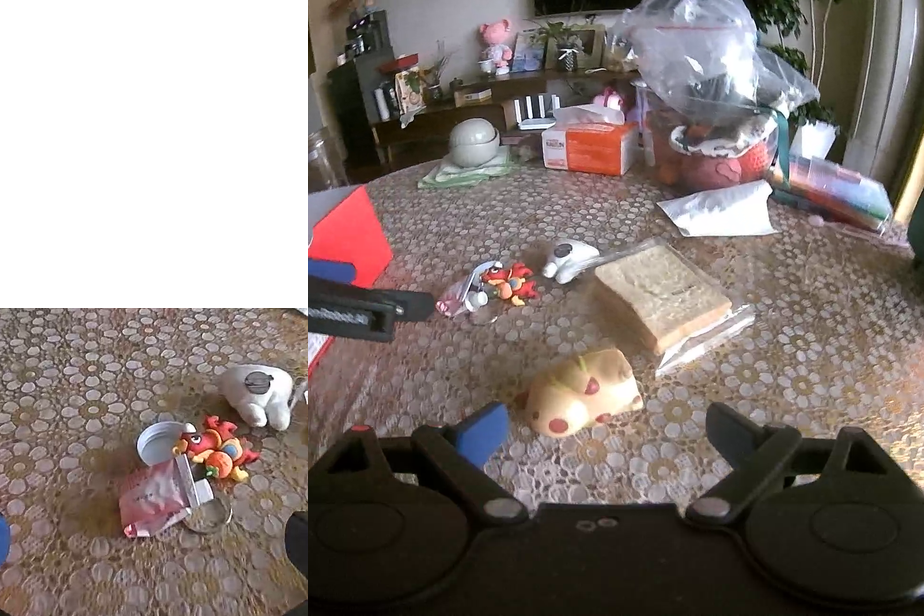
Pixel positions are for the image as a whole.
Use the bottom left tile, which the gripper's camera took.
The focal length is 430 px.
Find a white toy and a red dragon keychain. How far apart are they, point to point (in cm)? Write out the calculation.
White toy: pixel (257, 390), depth ≈ 27.3 cm
Red dragon keychain: pixel (217, 450), depth ≈ 24.5 cm
Gap across the image ≈ 4.8 cm
Depth gap = 27.3 − 24.5 = 2.8 cm
Straight-line distance = √(gap across the image² + depth gap²) = √(4.8² + 2.8²) = 5.6 cm
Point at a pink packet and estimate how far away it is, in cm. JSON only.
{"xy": [153, 498], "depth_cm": 21.6}
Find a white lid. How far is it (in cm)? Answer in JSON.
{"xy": [157, 441], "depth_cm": 26.0}
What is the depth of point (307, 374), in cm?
32.2
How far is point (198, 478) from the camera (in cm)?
24.7
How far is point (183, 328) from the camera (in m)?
0.365
